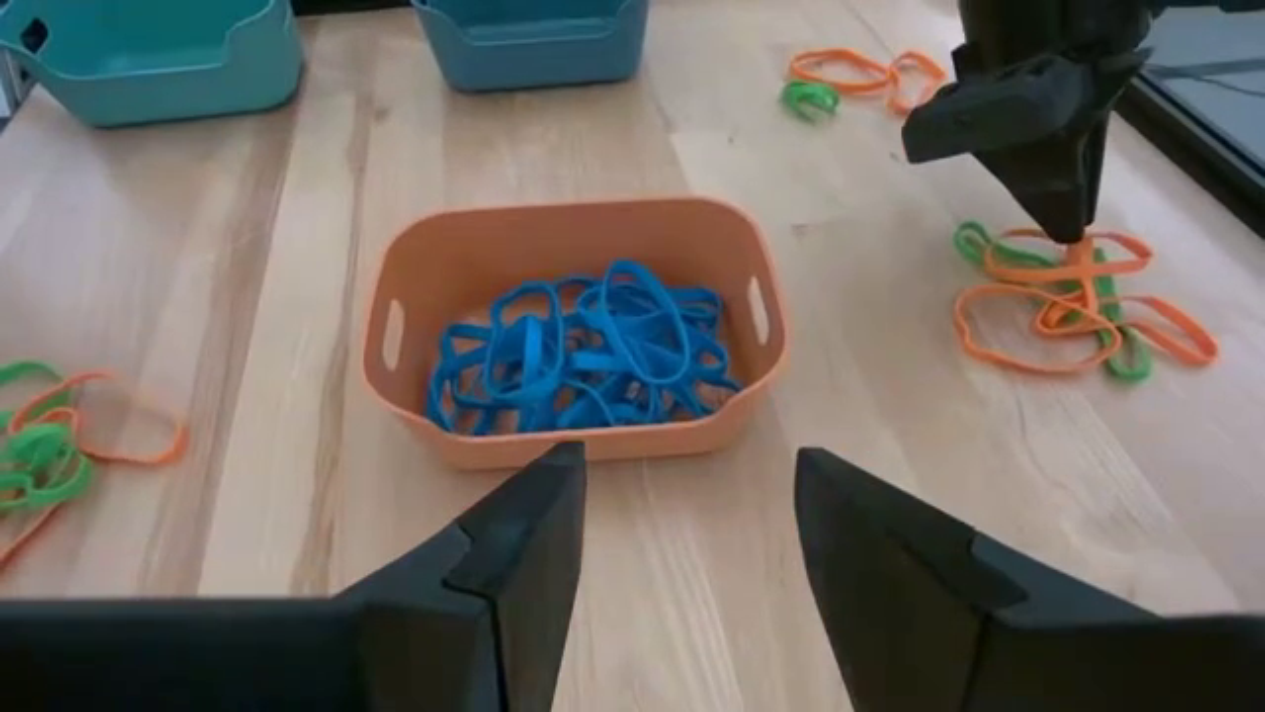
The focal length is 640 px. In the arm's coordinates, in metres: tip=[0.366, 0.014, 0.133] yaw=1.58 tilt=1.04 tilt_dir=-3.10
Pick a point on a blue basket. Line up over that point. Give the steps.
Blue basket: pixel (586, 36)
Where the gripper would land: (686, 673)
Gap right in the picture ≈ -0.048 m
Gap up in the picture ≈ 0.362 m
Picture right, in the arm's axes = (cos(yaw), sin(yaw)) = (cos(1.58), sin(1.58)) = (-0.009, 1.000)
Picture up, in the arm's axes = (-sin(yaw), cos(yaw)) = (-1.000, -0.009)
Move = gap right × picture right + gap up × picture up = -0.048 × (-0.009, 1.000) + 0.362 × (-1.000, -0.009) = (-0.362, -0.051) m
New position = tip + move = (0.366, 0.014) + (-0.362, -0.051) = (0.004, -0.037) m
Distance to move = √((-0.362)² + (-0.051)²) = 0.366 m
Lined up already (within 0.02 m)? 0.366 ≥ 0.02, so no
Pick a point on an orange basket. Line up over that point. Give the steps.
Orange basket: pixel (467, 254)
Where the gripper would land: (686, 673)
Gap right in the picture ≈ -0.090 m
Gap up in the picture ≈ 0.160 m
Picture right, in the arm's axes = (cos(yaw), sin(yaw)) = (cos(1.58), sin(1.58)) = (-0.009, 1.000)
Picture up, in the arm's axes = (-sin(yaw), cos(yaw)) = (-1.000, -0.009)
Move = gap right × picture right + gap up × picture up = -0.090 × (-0.009, 1.000) + 0.160 × (-1.000, -0.009) = (-0.159, -0.091) m
New position = tip + move = (0.366, 0.014) + (-0.159, -0.091) = (0.207, -0.077) m
Distance to move = √((-0.159)² + (-0.091)²) = 0.183 m
Lined up already (within 0.02 m)? 0.183 ≥ 0.02, so no
